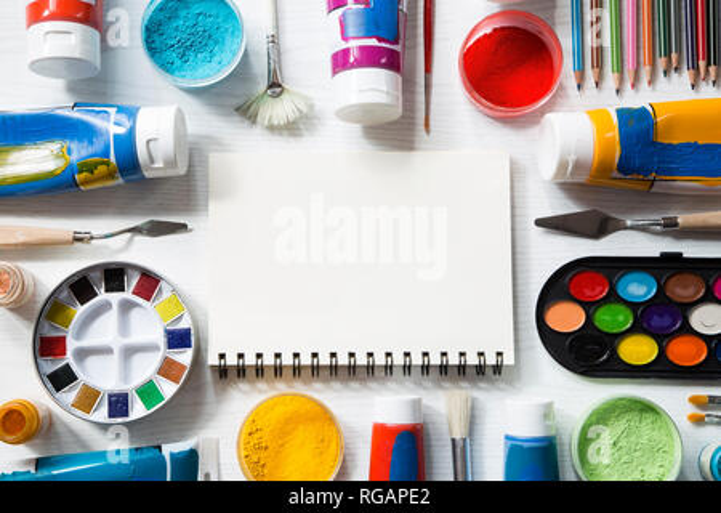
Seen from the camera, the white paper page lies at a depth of 81 centimetres.
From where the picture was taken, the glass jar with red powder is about 81 centimetres away.
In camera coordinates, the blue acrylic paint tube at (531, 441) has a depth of 78 centimetres.
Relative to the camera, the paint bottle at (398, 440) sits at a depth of 78 centimetres.
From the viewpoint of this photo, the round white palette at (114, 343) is 79 centimetres away.
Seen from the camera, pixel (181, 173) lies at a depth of 81 centimetres.
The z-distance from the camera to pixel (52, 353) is 80 centimetres.
